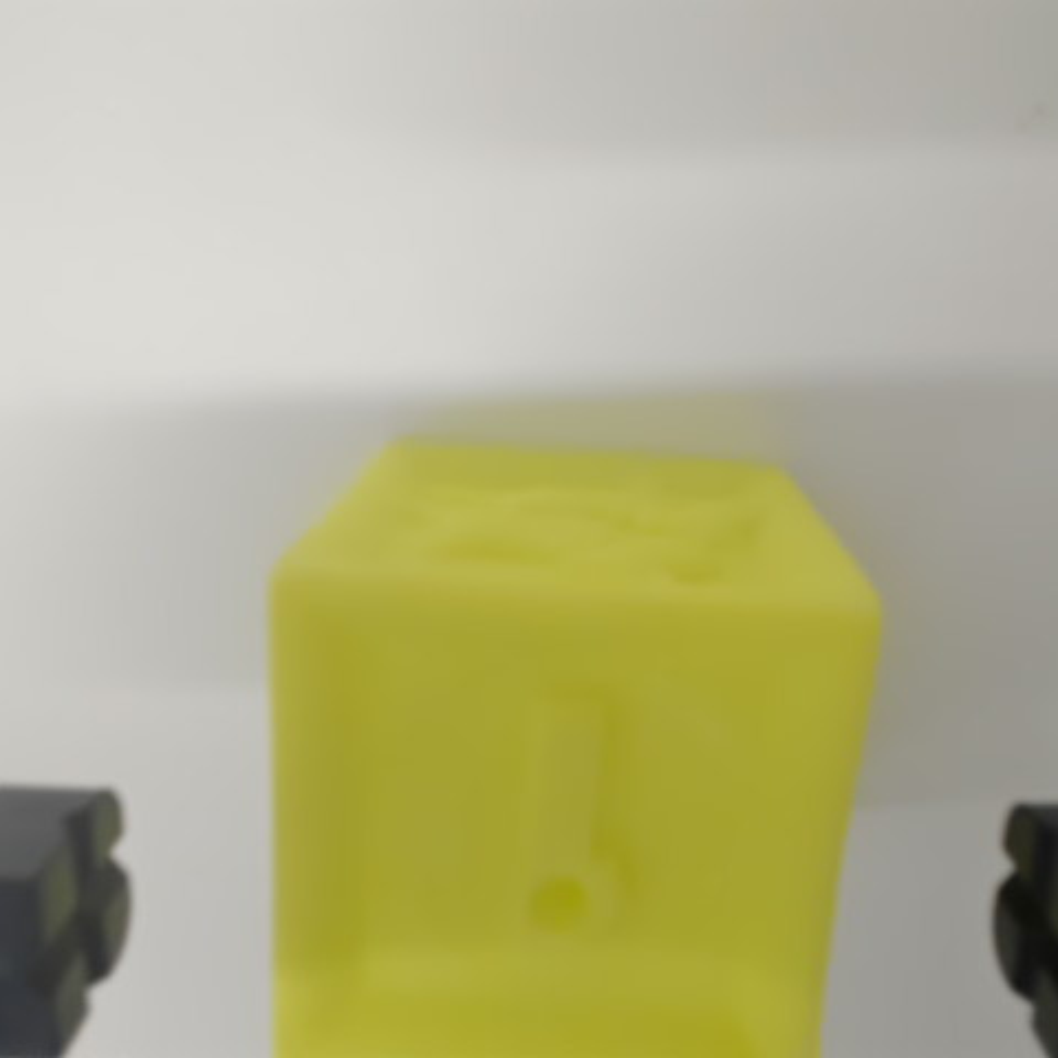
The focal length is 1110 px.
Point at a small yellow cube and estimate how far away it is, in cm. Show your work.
Location: (571, 677)
Opposite edges: (276, 750), (858, 750)
Size in the image = 858 - 276 = 582 px
Physical size ≈ 5.6 cm
Distance = focal length · physical size / size in the image = 1110 · 5.6 / 582 = 10.7 cm
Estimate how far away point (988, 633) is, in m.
0.154
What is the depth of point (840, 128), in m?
0.136
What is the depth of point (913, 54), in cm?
13.4
